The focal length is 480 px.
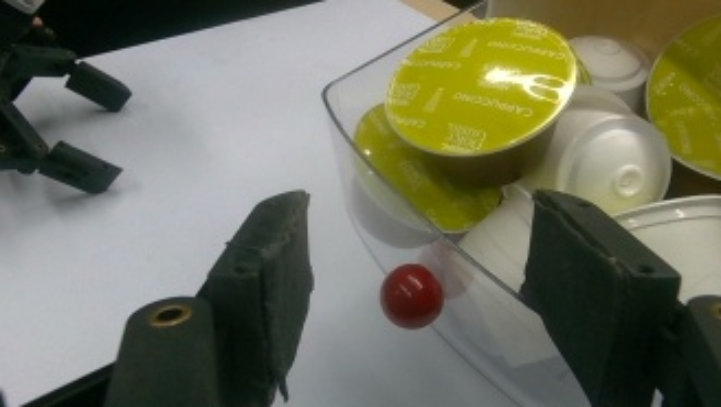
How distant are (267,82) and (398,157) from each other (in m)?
0.298

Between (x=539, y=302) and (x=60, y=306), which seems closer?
(x=539, y=302)

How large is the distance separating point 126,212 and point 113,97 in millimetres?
116

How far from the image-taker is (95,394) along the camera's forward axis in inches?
2.57

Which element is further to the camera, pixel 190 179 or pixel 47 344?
pixel 190 179

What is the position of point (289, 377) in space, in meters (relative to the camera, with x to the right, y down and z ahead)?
(-0.035, 0.085, 0.236)

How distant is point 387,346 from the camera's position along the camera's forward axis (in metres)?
0.247

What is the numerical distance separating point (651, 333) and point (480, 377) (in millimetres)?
182

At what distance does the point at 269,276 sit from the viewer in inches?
2.90

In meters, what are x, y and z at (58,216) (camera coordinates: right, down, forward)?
(-0.185, 0.008, 0.298)

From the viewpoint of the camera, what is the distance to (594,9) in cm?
21.9

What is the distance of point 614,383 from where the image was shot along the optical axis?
71 millimetres

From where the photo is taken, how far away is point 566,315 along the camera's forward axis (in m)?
0.082

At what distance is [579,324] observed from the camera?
7.8 cm

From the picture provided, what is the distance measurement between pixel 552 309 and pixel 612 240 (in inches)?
0.72

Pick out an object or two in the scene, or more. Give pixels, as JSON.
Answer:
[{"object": "clear drawer", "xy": [482, 353]}]

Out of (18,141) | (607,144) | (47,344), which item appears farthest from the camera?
(18,141)

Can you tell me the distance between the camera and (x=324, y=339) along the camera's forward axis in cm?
24.8
